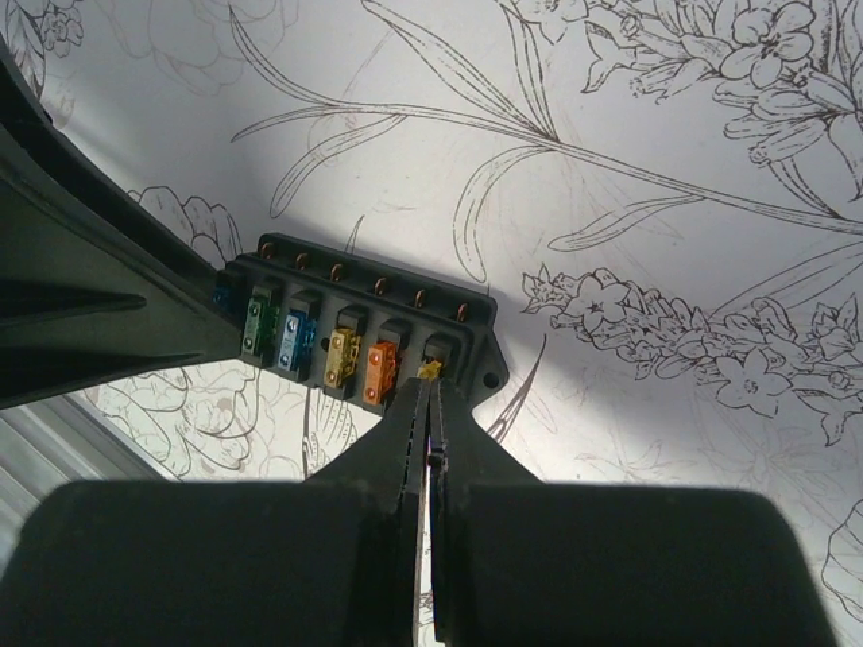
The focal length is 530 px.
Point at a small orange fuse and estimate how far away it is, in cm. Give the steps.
Position in the image: (382, 367)
Opposite edges: (376, 405), (384, 341)
Size in pixels = √((384 - 376)² + (405 - 341)²) = 64 px
Physical size ≈ 2.1 cm
Depth = focal length × physical size / size in pixels = 530 × 2.1 / 64 = 17.4 cm
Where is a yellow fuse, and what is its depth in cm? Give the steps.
Position in the image: (343, 353)
Opposite edges: (337, 388), (347, 328)
Size in pixels = √((347 - 337)² + (388 - 328)²) = 61 px
Physical size ≈ 2.0 cm
Depth = focal length × physical size / size in pixels = 530 × 2.0 / 61 = 17.4 cm
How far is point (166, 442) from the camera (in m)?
0.251
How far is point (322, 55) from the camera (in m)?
0.188
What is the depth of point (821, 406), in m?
0.156
